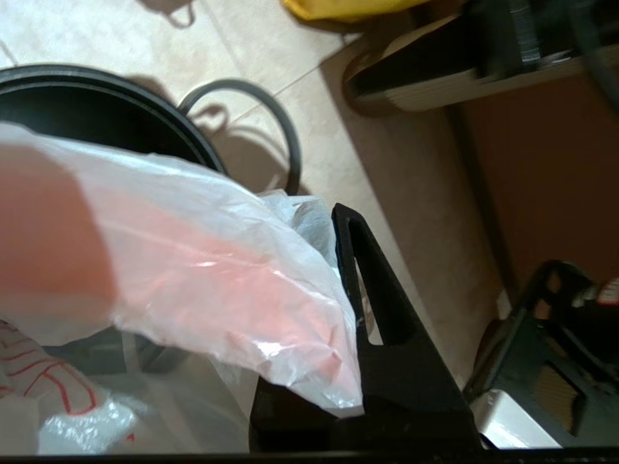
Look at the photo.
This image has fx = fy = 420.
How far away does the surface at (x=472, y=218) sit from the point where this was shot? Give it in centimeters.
118.6 cm
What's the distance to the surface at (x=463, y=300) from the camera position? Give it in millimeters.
1144 mm
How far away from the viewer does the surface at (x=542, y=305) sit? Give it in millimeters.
504 mm
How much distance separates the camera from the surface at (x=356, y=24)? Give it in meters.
0.900 m
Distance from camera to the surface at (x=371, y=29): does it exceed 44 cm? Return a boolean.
true
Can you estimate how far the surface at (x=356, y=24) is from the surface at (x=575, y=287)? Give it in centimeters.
68.1 cm
